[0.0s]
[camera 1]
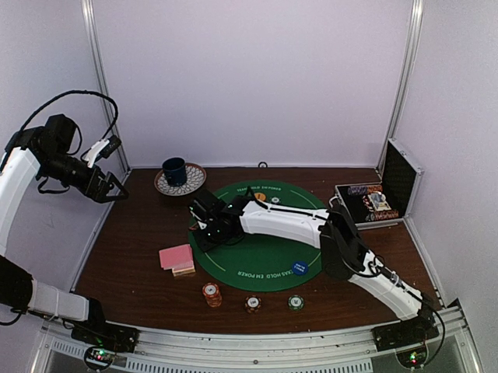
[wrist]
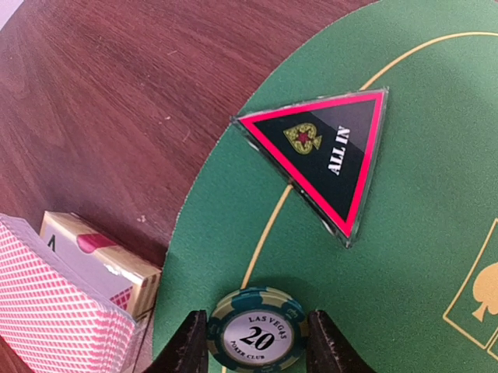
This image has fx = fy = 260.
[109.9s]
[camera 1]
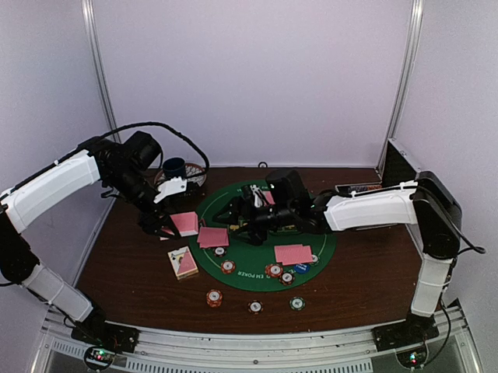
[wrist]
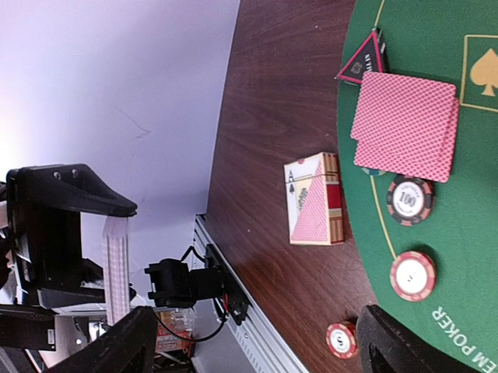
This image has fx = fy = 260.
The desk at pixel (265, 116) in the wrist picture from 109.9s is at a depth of 386 mm.
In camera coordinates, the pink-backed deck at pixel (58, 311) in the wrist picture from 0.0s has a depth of 75 mm.
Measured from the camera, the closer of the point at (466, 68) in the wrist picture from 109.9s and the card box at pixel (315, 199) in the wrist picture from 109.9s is the point at (466, 68) in the wrist picture from 109.9s.
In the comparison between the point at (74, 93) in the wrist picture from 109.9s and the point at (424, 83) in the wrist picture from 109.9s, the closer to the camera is the point at (424, 83) in the wrist picture from 109.9s.
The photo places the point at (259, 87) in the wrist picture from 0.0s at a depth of 115 mm.
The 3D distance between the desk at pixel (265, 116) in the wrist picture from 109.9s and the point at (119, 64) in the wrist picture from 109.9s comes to 341 mm.
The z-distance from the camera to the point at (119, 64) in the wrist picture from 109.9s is 463 mm.
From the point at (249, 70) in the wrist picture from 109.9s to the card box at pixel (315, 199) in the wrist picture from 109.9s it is 283 mm.
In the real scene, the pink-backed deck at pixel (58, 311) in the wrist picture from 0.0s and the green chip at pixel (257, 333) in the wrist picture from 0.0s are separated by 79 mm, point to point.
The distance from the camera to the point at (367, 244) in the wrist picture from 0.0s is 98 mm.
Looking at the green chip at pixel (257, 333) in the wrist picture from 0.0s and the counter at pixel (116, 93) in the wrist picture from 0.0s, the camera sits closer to the green chip.
